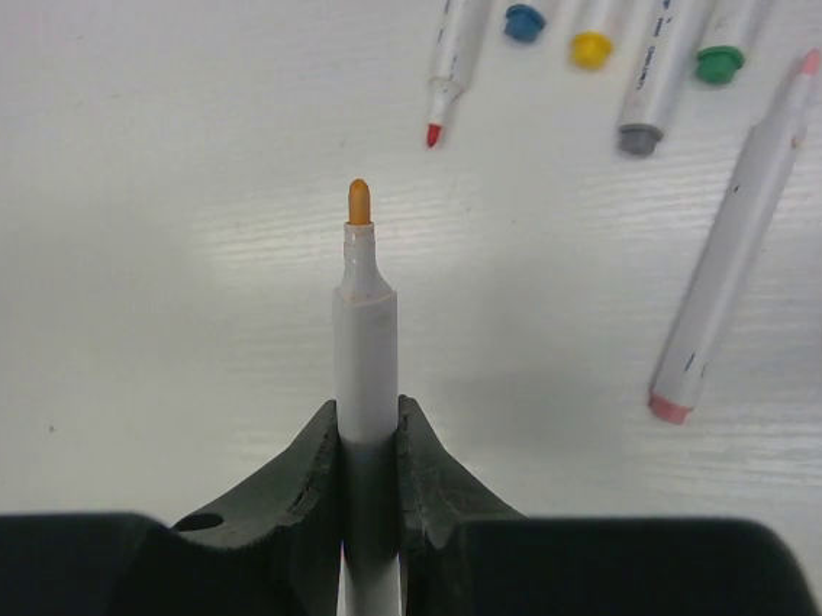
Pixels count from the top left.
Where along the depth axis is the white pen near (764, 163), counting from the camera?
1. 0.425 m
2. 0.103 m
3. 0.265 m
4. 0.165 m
4

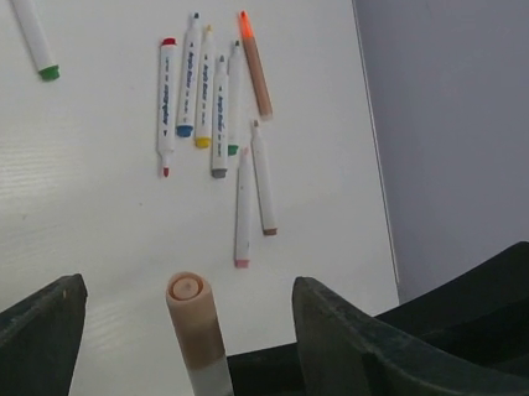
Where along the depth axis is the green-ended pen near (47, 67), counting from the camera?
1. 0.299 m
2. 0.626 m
1

